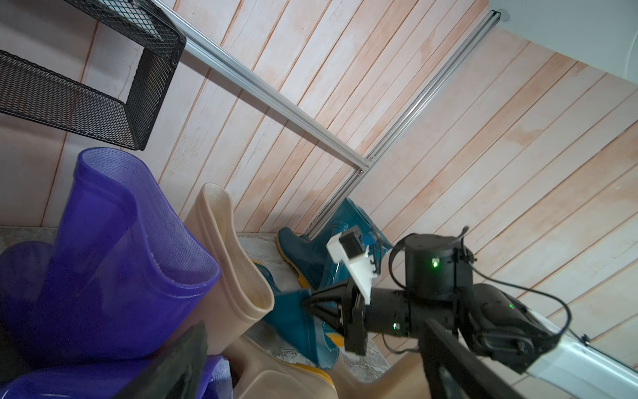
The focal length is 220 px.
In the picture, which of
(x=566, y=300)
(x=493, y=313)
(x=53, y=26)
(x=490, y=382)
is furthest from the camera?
(x=566, y=300)

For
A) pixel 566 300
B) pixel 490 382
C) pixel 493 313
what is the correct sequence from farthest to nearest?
1. pixel 566 300
2. pixel 493 313
3. pixel 490 382

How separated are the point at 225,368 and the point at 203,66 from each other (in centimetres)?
42.2

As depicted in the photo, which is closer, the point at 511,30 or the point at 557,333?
the point at 557,333

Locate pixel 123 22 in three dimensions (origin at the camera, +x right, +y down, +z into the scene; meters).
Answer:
(-0.171, -0.154, 0.201)

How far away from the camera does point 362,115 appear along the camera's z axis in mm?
689

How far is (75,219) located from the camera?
18.9 cm

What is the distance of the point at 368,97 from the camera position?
2.147 ft

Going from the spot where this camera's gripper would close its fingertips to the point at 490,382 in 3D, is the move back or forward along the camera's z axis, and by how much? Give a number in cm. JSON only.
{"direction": "back", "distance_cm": 3.5}

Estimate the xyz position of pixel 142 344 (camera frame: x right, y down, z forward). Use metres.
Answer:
(-0.148, 0.114, 0.193)

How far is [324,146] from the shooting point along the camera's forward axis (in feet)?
2.24

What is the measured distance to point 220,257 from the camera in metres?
0.21

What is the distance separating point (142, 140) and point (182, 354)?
0.841 feet

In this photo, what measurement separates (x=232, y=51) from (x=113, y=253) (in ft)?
1.14

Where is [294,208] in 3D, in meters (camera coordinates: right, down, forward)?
(-0.066, 0.015, 0.797)

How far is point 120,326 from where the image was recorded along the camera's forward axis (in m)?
0.19

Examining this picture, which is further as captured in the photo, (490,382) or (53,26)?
(53,26)

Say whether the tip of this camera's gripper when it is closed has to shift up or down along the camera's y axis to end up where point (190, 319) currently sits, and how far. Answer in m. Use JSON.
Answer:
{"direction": "down", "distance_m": 0.050}

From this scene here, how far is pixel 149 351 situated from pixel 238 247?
4.45 inches

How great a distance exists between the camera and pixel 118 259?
0.608 feet

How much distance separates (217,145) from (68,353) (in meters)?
0.37

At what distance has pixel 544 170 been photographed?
609 mm

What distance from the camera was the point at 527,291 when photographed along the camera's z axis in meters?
0.61

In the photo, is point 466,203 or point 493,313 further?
point 466,203

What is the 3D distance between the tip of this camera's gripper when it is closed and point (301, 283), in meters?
0.61

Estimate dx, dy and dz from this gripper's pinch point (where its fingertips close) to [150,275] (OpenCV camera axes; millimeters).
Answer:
(-115, -3, 61)

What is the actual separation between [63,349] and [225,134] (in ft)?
1.25
